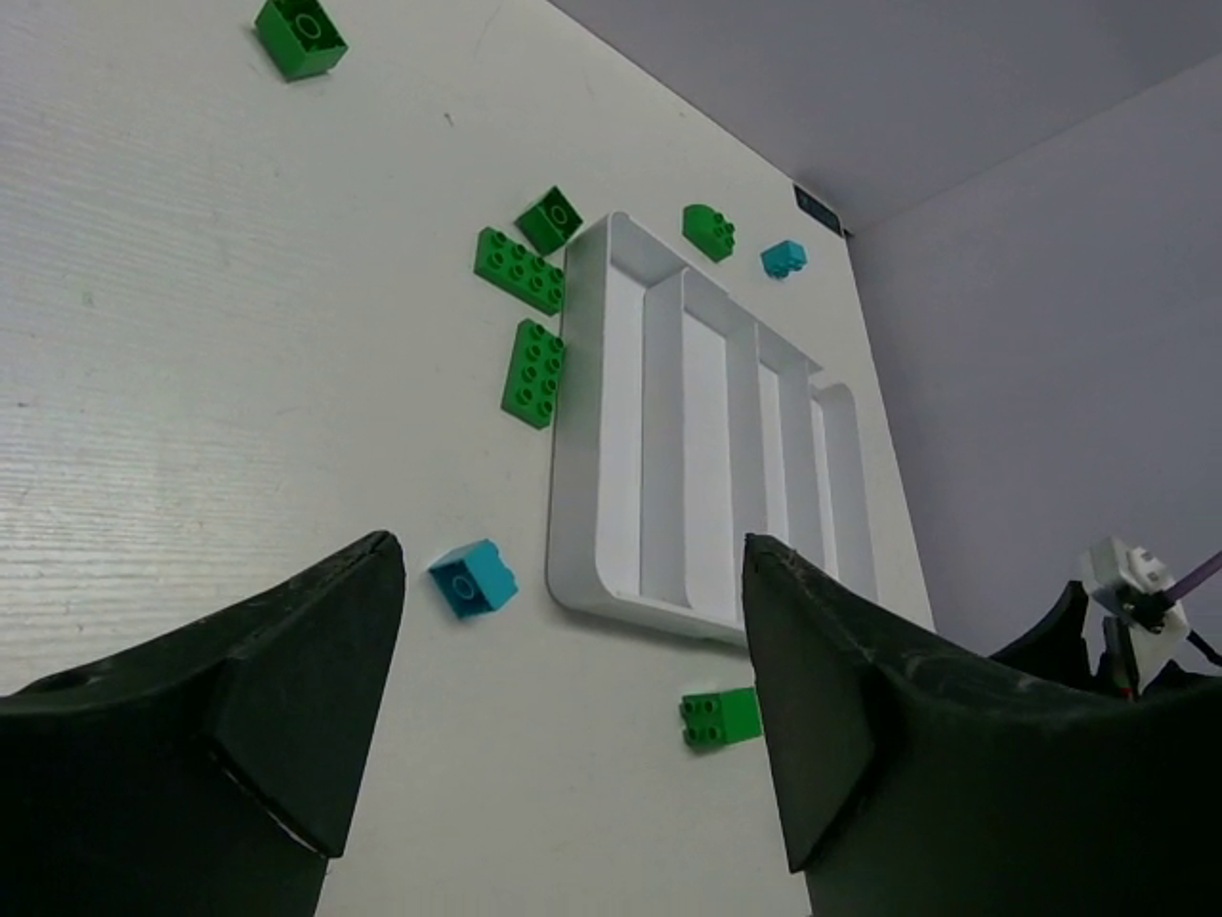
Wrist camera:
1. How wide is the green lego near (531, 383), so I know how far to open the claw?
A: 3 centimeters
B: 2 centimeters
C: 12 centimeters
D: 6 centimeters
A
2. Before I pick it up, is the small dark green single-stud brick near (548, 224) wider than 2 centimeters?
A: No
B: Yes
B
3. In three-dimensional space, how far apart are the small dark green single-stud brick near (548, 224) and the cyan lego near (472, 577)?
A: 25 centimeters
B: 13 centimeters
A
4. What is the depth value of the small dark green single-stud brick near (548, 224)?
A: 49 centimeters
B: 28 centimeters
A
